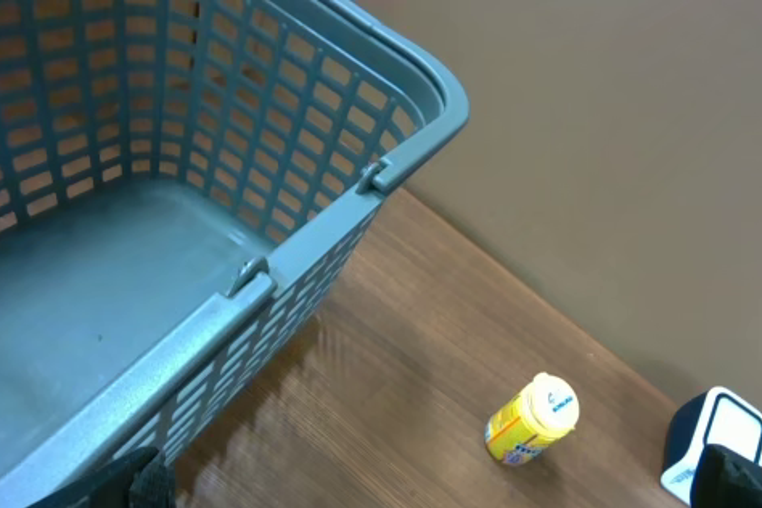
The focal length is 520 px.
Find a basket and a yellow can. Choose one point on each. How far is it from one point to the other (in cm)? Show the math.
Basket: at (172, 143), depth ≈ 50.7 cm
Yellow can: at (534, 420), depth ≈ 47.2 cm
Offset in the image plane ≈ 43.5 cm
Depth offset = 50.7 - 47.2 = 3.5 cm
Distance = √(offset in the image plane² + depth offset²) = √(43.5² + 3.5²) = 43.6 cm
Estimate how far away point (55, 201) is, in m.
0.452
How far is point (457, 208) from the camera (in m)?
0.745
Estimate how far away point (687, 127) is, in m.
0.556
